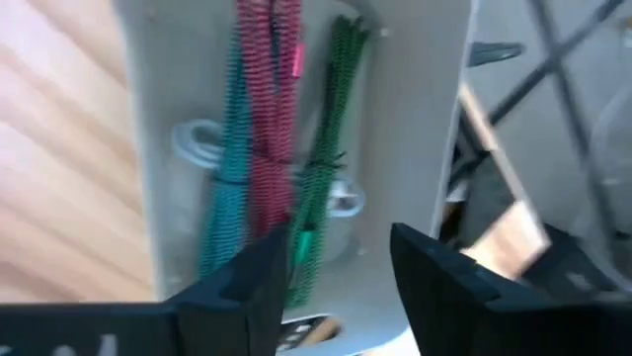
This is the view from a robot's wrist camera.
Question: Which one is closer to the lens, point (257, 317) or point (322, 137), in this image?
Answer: Point (257, 317).

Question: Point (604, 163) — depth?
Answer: Roughly 178.4 centimeters.

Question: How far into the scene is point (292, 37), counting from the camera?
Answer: Roughly 14.9 centimeters.

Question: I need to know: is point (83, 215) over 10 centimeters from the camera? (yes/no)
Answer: Yes.

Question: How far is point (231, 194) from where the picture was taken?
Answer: Roughly 17.2 centimeters.

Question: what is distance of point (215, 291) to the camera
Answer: Roughly 6.1 centimeters.

